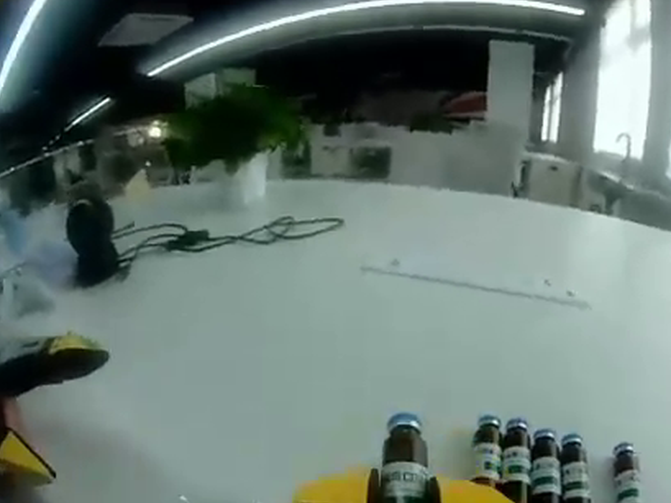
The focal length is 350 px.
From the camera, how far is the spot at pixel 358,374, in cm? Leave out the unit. 26.0
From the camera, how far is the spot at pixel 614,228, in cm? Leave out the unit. 62.9
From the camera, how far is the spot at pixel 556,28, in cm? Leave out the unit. 319.6
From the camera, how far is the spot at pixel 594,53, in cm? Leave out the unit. 275.0
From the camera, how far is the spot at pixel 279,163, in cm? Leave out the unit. 516.2
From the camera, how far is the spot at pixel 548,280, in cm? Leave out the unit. 38.5
